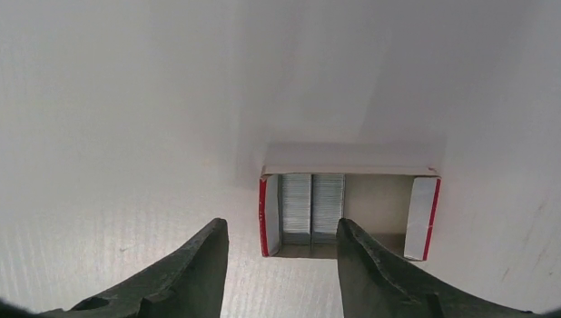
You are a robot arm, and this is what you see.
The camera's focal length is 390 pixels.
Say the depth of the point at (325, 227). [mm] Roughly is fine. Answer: 166
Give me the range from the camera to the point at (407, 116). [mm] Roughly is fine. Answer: 148
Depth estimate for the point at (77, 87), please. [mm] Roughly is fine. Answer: 154
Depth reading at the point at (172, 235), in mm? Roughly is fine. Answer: 173
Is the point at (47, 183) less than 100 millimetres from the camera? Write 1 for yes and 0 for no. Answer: 0
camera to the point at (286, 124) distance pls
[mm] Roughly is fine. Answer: 152
